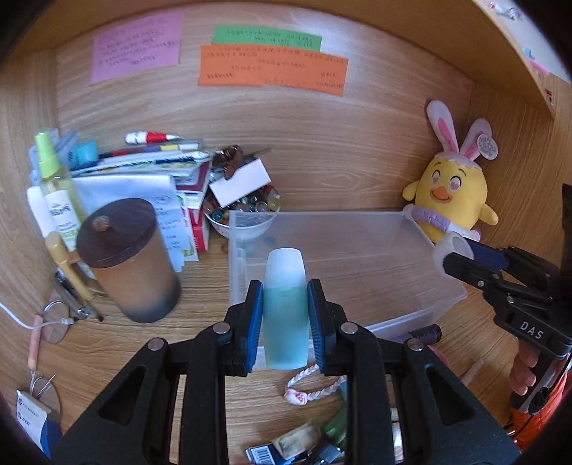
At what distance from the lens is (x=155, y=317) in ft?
0.65

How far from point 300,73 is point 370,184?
9.61 inches

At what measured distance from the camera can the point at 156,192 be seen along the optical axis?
187 mm

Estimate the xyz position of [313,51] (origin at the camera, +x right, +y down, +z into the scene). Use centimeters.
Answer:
(3.9, -25.1, 22.9)

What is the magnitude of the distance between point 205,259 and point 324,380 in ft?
0.70

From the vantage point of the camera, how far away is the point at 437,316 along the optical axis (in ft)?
0.68

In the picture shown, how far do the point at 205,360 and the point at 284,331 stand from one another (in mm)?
50

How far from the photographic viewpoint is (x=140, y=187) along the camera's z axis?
0.567 feet

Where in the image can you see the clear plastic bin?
(422, 247)

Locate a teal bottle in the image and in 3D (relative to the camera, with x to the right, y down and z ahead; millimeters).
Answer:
[286, 308], at (0, 38, 104)

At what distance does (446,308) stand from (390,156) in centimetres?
29.0

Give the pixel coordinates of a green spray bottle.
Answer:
(57, 193)

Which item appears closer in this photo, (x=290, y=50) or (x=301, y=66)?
(x=290, y=50)

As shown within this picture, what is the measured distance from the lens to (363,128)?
32.4 cm

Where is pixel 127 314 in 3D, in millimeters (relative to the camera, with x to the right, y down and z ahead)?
(-175, 92, 184)

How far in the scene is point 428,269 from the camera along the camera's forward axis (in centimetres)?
25.4

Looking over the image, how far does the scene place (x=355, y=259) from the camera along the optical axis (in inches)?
12.55

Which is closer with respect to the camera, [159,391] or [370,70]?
[159,391]

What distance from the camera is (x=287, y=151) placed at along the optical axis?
12.93 inches

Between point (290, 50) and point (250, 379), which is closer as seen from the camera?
point (250, 379)
